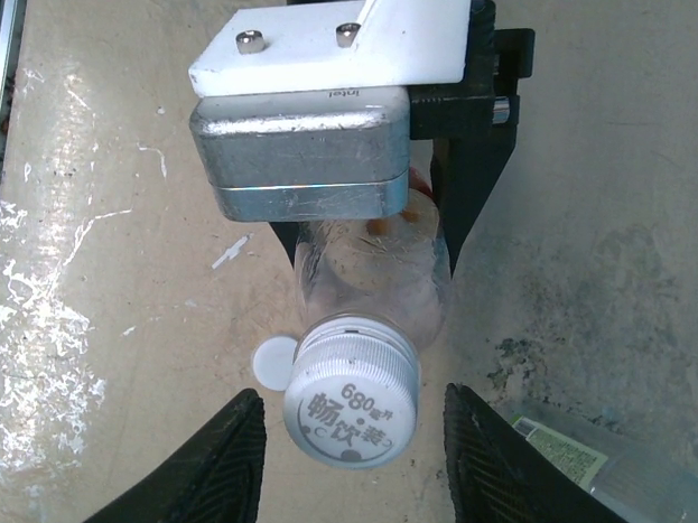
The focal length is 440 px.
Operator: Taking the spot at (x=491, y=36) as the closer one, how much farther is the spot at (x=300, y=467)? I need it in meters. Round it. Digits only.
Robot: 0.24
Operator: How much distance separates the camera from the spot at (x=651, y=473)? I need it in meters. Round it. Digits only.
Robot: 0.24
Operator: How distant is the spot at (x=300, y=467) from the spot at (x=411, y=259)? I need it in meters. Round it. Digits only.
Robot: 0.24
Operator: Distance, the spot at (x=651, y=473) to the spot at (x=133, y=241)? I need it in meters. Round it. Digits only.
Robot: 0.35
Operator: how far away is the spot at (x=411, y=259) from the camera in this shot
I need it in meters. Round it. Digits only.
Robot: 0.14
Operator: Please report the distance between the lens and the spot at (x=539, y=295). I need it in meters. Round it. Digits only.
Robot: 0.38
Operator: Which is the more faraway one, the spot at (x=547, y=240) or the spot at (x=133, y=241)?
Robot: spot at (x=547, y=240)
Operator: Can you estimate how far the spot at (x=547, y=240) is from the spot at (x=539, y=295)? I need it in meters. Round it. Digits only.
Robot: 0.05
